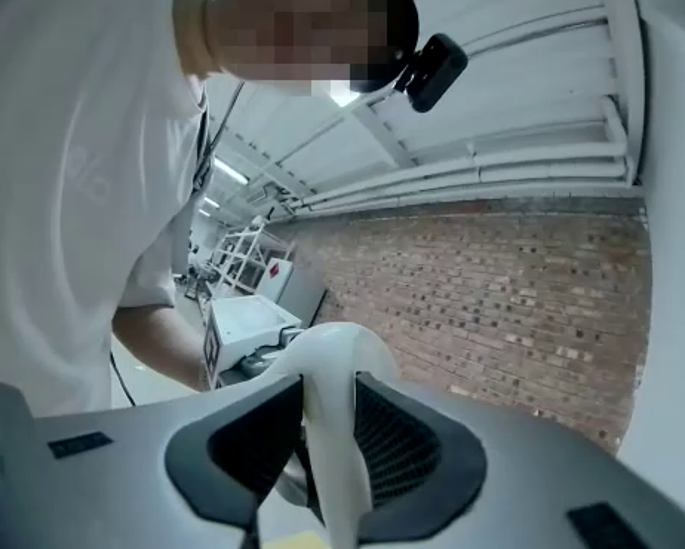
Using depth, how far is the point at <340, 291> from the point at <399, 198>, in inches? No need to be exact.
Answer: 45 inches
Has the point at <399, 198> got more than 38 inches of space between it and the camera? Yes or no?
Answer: yes
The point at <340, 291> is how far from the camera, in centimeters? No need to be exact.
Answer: 244 centimeters
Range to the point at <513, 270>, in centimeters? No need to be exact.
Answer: 133 centimeters
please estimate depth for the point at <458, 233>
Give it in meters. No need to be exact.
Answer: 1.74 meters
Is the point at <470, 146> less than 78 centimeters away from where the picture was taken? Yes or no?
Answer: no
